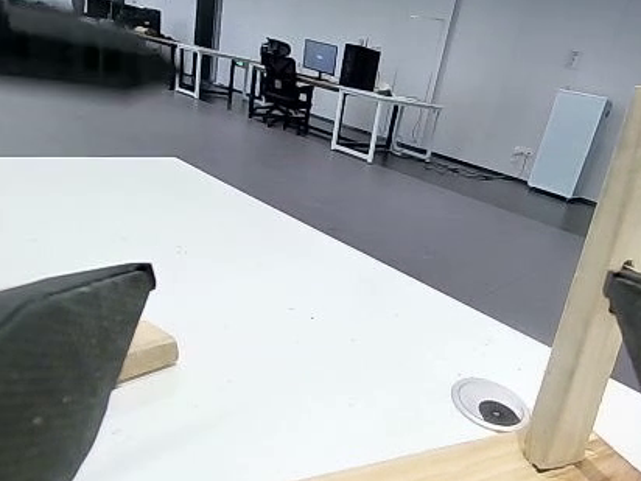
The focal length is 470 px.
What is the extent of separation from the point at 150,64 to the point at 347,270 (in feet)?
1.049

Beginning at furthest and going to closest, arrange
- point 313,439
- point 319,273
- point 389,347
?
point 319,273 > point 389,347 > point 313,439

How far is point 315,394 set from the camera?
31.4 centimetres

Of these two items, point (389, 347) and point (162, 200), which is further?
point (162, 200)

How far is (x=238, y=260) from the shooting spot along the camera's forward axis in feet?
1.609

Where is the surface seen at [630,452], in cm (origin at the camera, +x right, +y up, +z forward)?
(21.3, -14.6, 29.9)

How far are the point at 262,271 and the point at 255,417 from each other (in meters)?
0.203

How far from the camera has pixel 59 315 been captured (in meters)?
0.072

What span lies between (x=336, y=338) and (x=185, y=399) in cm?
12.8

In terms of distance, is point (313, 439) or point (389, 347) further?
point (389, 347)

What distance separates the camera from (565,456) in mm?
247

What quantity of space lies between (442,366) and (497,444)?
0.109 m

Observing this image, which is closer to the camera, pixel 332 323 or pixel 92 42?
pixel 92 42

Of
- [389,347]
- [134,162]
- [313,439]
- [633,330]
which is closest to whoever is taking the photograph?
[633,330]

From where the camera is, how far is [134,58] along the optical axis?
23.0 centimetres

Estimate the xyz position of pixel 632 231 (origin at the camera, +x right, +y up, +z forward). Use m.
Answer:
(0.157, 0.005, 0.220)

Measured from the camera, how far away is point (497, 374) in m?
0.368

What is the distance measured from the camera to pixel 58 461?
0.071 meters

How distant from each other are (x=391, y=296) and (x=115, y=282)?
403mm

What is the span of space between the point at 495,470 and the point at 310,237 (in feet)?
1.272

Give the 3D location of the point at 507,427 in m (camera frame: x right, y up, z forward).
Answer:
(0.127, -0.127, 0.306)

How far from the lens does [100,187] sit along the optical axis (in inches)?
24.70

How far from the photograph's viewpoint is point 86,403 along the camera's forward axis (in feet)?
0.257
